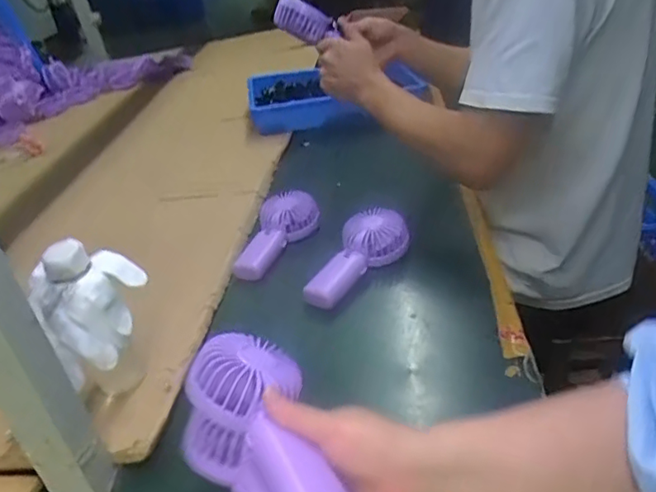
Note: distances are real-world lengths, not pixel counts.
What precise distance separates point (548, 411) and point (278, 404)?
183 millimetres

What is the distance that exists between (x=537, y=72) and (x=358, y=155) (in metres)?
0.529

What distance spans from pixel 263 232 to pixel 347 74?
10.14 inches

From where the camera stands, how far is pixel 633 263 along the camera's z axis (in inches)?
34.86

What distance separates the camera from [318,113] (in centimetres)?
113.8

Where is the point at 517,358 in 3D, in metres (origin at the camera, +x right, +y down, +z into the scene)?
(0.190, 0.113, 0.583)

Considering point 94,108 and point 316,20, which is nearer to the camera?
point 316,20

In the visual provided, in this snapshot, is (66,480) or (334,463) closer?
(334,463)

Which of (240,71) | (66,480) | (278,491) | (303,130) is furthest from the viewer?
(240,71)

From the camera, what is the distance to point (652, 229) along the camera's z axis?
134.0 cm

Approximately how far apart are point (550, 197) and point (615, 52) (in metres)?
0.205

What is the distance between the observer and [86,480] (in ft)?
1.625

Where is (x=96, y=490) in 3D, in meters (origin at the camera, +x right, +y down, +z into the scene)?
(-0.201, 0.213, 0.506)

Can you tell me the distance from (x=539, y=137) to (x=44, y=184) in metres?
1.060

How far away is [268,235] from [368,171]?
0.412 m

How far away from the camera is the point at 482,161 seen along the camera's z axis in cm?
73.5

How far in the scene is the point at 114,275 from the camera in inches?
21.17

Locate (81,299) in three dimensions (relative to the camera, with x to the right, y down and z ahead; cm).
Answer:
(-22.1, 4.8, 52.1)

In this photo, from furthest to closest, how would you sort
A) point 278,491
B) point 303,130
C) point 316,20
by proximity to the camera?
point 303,130, point 316,20, point 278,491

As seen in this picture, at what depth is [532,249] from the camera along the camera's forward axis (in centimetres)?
81.9

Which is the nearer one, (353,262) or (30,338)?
(30,338)

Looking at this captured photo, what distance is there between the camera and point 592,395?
0.407 m

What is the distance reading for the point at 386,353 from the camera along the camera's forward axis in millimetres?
621
